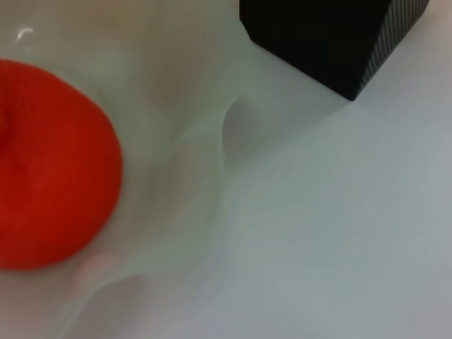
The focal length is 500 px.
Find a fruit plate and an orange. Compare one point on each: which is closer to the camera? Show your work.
Fruit plate: pixel (189, 154), depth ≈ 21.0 cm
Orange: pixel (39, 162), depth ≈ 18.8 cm
Depths: 18.8 < 21.0
Closer to the camera: orange
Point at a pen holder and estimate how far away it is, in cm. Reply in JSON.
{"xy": [330, 30], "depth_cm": 21.7}
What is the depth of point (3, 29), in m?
0.265
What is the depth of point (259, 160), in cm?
24.6
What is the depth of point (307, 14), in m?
0.218
